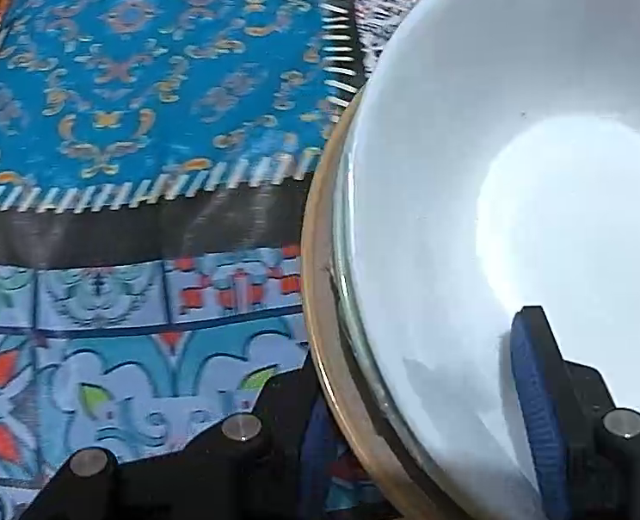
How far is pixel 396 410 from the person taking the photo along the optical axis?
8.7cm

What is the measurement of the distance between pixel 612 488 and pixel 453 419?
0.03 metres

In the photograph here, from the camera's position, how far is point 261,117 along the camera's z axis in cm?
24.6

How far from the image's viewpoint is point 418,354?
0.318 feet

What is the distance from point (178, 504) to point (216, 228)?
6.65 inches

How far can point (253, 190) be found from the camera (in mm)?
232

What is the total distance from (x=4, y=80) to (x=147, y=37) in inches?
3.58

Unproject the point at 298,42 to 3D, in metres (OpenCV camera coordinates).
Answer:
(-0.015, -0.116, 0.269)

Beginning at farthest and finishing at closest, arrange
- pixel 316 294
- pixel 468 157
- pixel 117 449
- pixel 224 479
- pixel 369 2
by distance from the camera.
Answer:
1. pixel 369 2
2. pixel 117 449
3. pixel 468 157
4. pixel 316 294
5. pixel 224 479

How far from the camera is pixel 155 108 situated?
9.96 inches

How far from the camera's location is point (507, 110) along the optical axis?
12.9 centimetres

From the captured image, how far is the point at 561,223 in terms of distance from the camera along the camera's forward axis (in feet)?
0.43

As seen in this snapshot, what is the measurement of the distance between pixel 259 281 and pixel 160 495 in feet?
0.49

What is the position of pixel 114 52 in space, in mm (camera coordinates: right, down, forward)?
(-121, -110, 268)

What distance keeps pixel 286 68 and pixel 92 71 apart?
111 mm

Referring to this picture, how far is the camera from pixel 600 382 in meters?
0.09

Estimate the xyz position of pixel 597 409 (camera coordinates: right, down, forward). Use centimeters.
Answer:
(4.5, 2.7, 7.7)

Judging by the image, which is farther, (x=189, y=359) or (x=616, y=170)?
(x=189, y=359)

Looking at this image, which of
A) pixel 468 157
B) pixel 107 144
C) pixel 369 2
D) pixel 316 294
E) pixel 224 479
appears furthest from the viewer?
pixel 369 2

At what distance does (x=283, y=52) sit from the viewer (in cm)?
26.7

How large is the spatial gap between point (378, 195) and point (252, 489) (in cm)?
5.6

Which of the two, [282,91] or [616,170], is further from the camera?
[282,91]

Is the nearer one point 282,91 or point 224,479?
point 224,479
